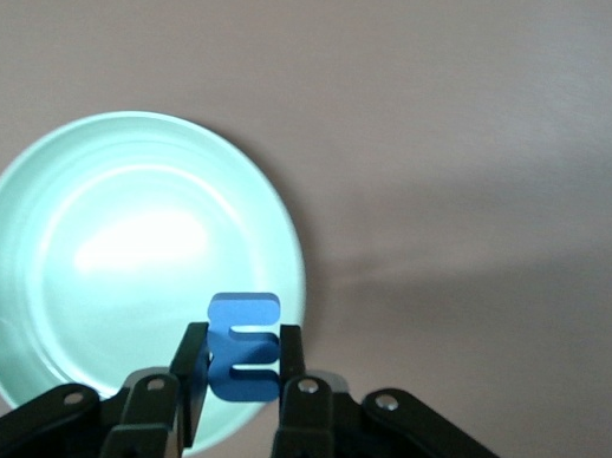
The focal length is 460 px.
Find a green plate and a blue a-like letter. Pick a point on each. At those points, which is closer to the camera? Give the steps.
Green plate: at (130, 216), depth ≈ 28.1 cm
Blue a-like letter: at (233, 309), depth ≈ 14.4 cm
Depths: 14.4 < 28.1
Closer: blue a-like letter
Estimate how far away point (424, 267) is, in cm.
26.8
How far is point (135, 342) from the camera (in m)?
0.277
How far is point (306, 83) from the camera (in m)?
0.279
